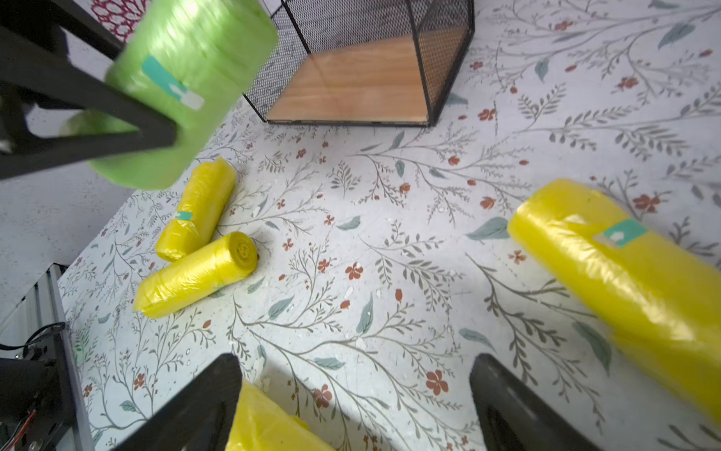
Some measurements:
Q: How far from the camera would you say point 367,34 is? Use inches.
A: 17.9 inches
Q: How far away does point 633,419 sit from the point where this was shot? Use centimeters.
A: 14.2 centimeters
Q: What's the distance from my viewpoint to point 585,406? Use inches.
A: 5.9 inches
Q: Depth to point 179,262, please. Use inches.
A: 11.3 inches
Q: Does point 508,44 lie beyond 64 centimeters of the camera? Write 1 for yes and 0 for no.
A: 0
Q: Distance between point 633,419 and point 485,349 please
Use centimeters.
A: 7.2 centimeters
